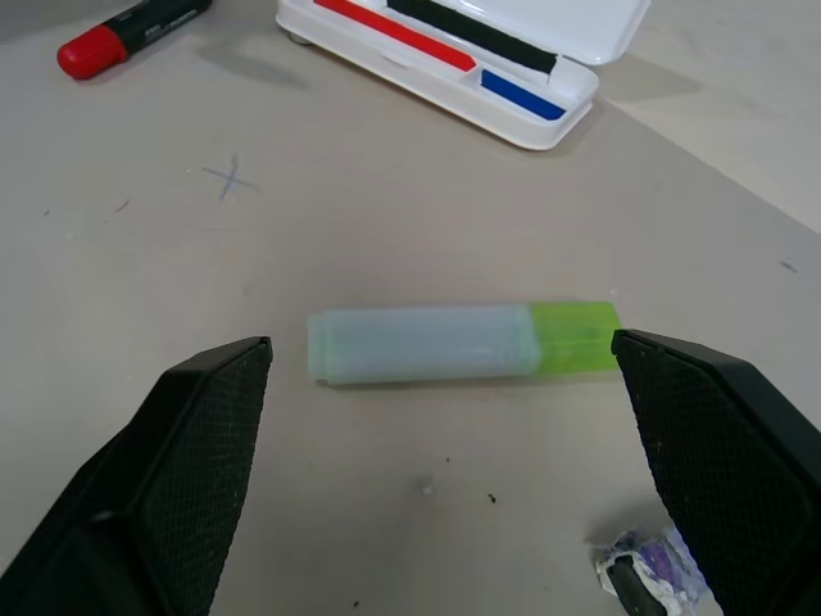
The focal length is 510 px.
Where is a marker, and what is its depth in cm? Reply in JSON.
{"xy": [456, 343], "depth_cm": 16.6}
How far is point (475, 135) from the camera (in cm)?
26.0
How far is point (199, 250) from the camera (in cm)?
19.9
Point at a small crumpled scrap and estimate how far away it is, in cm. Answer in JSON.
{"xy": [648, 578], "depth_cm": 12.5}
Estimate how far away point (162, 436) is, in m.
0.06
